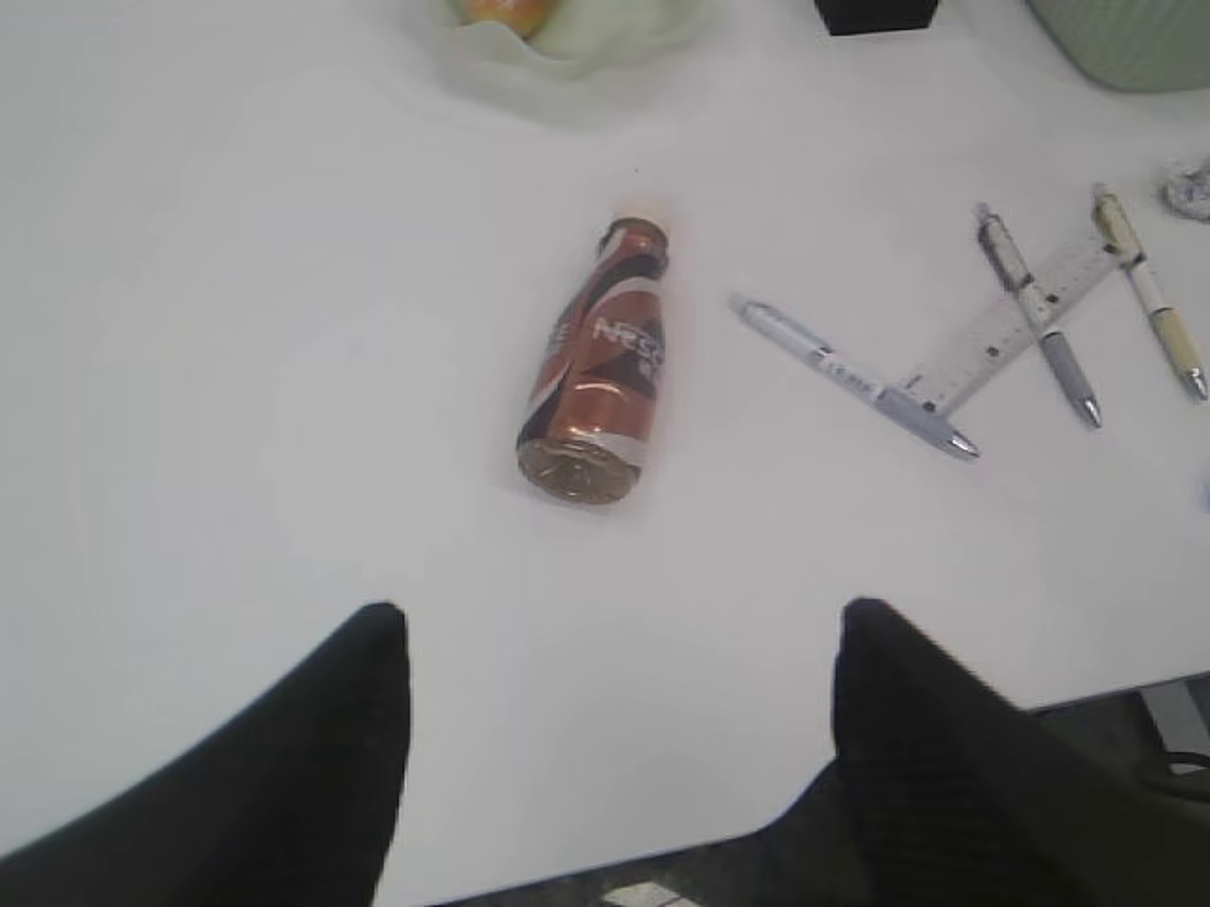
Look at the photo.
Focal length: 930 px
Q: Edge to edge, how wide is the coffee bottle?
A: Around 0.055 m
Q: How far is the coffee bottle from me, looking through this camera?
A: Around 0.416 m
